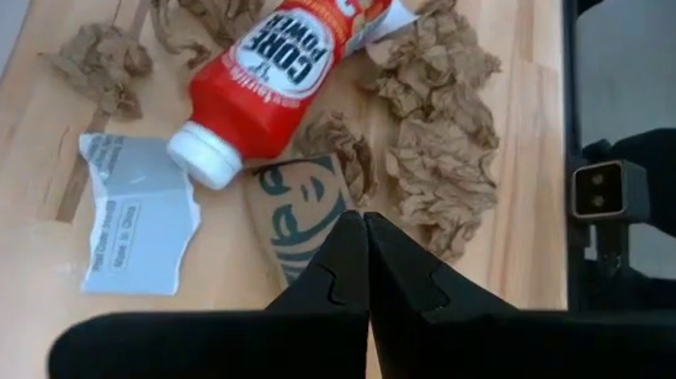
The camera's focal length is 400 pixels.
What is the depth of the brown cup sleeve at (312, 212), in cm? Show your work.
Actual size ≈ 6.1 cm
Edges: (256, 231), (351, 200)
Apparent size = √((351 - 256)² + (231 - 200)²) = 100 px
Depth = focal length · actual size / apparent size = 400 · 6.1 / 100 = 24.4 cm
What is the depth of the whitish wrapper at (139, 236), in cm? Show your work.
Actual size ≈ 9.5 cm
Edges: (139, 138), (139, 294)
Apparent size = 294 - 138 = 156 px
Depth = focal length · actual size / apparent size = 400 · 9.5 / 156 = 24.4 cm
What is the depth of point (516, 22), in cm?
38.3
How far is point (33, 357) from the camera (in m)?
0.210
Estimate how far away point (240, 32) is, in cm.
28.8
